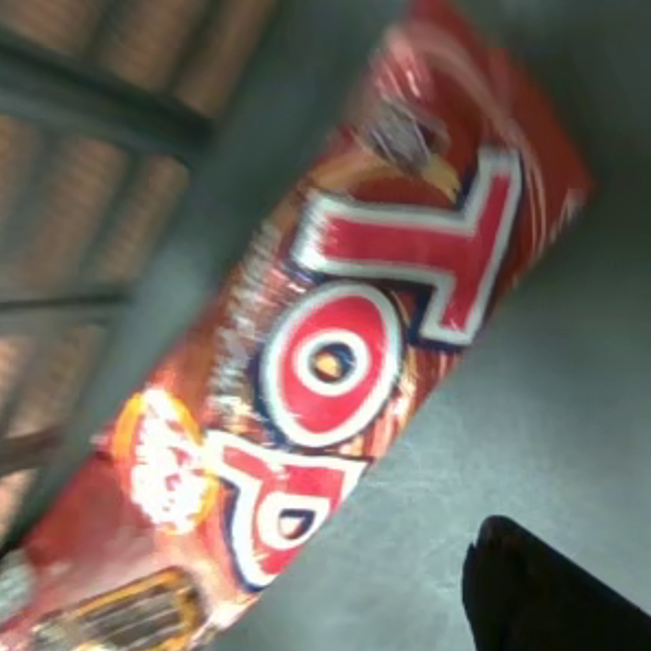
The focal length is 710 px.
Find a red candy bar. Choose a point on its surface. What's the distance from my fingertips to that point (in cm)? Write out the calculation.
Where the fingertips would meet: pixel (215, 555), depth ~ 9.5 cm
Red candy bar: pixel (441, 193), depth ~ 11.1 cm
Ahead = object depth - fingertip depth = 11.1 - 9.5 = 1.6 cm
Right of the fingertips ~ 3.5 cm
Down from the fingertips ~ -5.1 cm
Total distance = sqrt(ahead**2 + right**2 + down**2) = sqrt(1.6**2 + 3.5**2 + (-5.1)**2) = 6.4 cm
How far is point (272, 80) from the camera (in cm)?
14.1
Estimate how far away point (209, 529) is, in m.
0.14
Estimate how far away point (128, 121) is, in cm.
11.2
